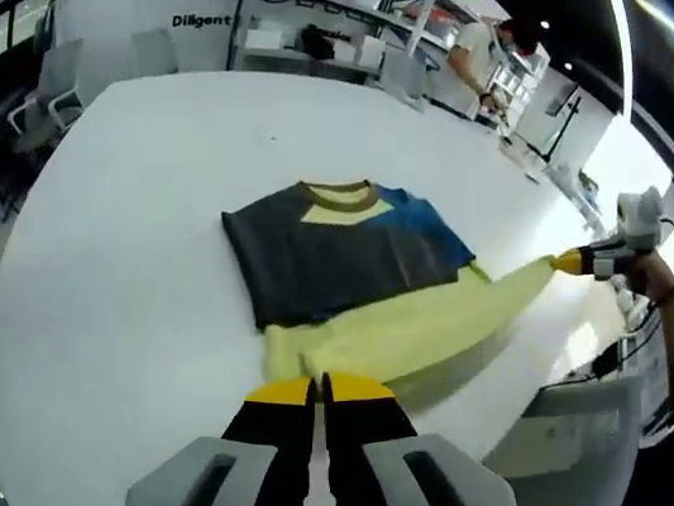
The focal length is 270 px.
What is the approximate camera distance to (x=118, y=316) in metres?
0.188

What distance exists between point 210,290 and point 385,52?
2505 mm

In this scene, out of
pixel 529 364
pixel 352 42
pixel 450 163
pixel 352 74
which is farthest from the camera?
pixel 352 74

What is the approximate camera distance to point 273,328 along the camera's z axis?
0.777ft

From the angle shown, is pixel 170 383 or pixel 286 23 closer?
pixel 170 383

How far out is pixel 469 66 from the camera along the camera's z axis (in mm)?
1122

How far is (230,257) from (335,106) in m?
0.621

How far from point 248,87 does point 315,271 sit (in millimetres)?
674

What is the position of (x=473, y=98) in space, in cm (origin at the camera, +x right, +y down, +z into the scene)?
(82.7, -91.5, 125.6)

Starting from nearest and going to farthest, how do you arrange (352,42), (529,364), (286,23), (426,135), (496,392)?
1. (496,392)
2. (529,364)
3. (426,135)
4. (286,23)
5. (352,42)

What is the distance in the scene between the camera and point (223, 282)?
0.253 meters

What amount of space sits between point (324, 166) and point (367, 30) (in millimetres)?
2854

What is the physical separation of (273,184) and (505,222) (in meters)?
0.535

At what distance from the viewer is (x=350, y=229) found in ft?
1.162

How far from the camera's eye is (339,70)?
2252mm

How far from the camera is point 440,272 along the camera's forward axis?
14.09 inches

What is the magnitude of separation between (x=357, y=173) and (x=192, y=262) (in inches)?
12.64

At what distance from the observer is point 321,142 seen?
0.513 metres

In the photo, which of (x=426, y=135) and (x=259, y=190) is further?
(x=426, y=135)

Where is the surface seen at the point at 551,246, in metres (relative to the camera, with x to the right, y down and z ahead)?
(0.635, -0.021, 0.603)

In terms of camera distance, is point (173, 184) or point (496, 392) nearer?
point (496, 392)

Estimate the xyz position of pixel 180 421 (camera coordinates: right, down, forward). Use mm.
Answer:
(-123, 136, 156)

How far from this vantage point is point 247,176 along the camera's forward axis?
373 millimetres
